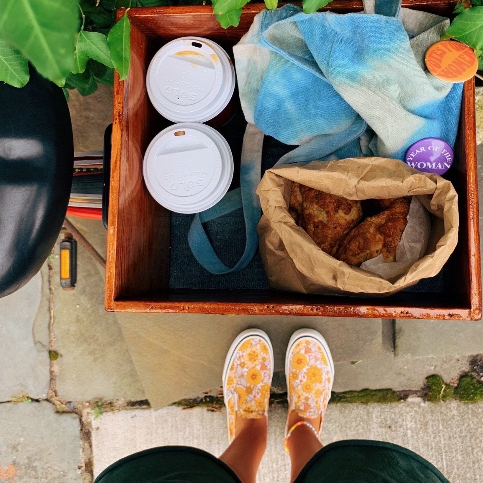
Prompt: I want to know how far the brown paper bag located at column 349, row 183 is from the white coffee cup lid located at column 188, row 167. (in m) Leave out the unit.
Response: 0.178

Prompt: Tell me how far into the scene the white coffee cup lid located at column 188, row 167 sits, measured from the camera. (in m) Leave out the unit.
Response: 0.827

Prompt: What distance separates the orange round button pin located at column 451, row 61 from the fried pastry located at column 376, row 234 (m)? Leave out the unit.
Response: 0.200

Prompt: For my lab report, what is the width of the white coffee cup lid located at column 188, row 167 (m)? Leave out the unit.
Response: 0.100

